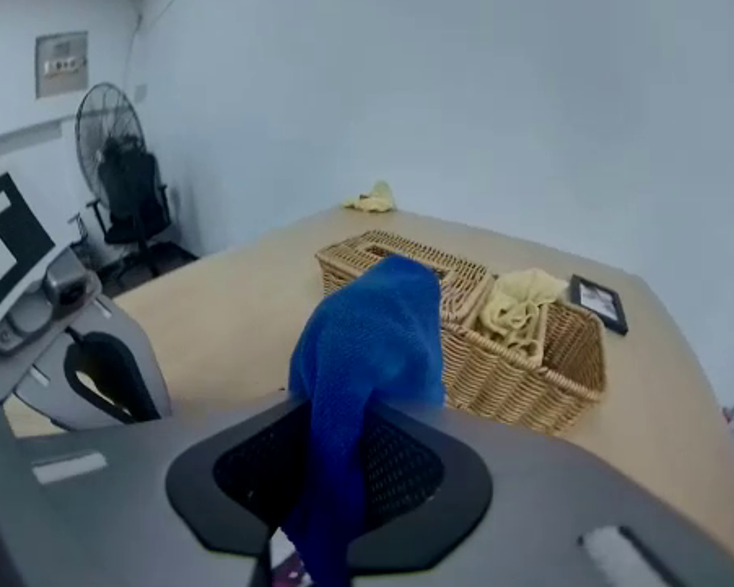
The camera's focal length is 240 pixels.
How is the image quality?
The picture is evenly lit but rather soft and blurry, with wide-angle distortion.
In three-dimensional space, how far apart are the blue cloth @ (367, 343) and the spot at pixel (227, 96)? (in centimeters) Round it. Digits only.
144
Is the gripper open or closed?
It looks closed, with its fingers pinched together on something.
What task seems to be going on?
Moving a cloth, perhaps into or out of a wicker basket.
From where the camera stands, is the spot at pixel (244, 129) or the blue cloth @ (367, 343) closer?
blue cloth @ (367, 343)
